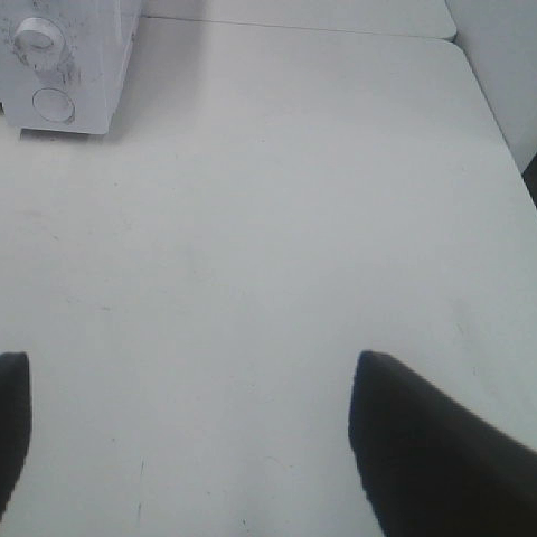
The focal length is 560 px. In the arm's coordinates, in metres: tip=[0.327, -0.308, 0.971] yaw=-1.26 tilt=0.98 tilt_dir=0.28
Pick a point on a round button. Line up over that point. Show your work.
Round button: pixel (53, 103)
Spot straight below the gripper: below the picture
Gap right in the picture ~ -0.107 m
Gap up in the picture ~ 0.344 m
Picture right, in the arm's axes = (cos(yaw), sin(yaw)) = (cos(-1.26), sin(-1.26)) = (0.306, -0.952)
Picture up, in the arm's axes = (-sin(yaw), cos(yaw)) = (0.952, 0.306)
Move = gap right * picture right + gap up * picture up = -0.107 * (0.306, -0.952) + 0.344 * (0.952, 0.306) = (0.295, 0.207) m
Goal = tip + move = (0.327, -0.308) + (0.295, 0.207) = (0.622, -0.101) m
Distance to move = sqrt(0.295**2 + 0.207**2) = 0.360 m
Already lined up (within 0.02 m)? 0.360 >= 0.02, so no
